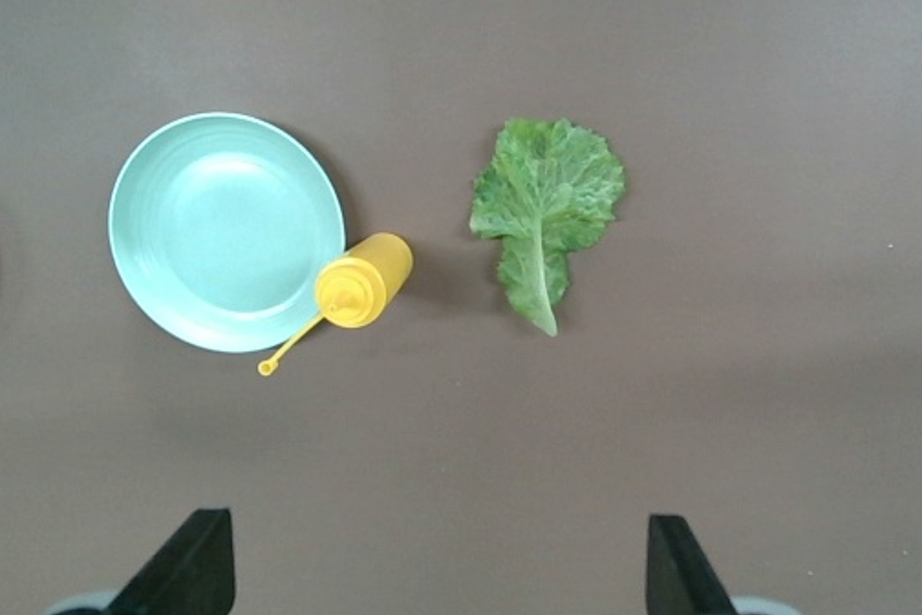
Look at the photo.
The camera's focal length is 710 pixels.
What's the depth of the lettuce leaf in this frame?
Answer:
roughly 57.2 cm
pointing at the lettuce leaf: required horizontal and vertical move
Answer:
right: 6.2 cm, up: 8.1 cm
